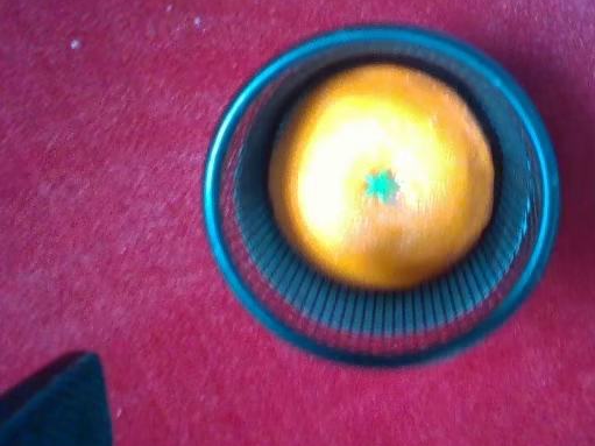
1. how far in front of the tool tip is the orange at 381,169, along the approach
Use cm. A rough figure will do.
10
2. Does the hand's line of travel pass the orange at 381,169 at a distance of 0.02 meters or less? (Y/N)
Y
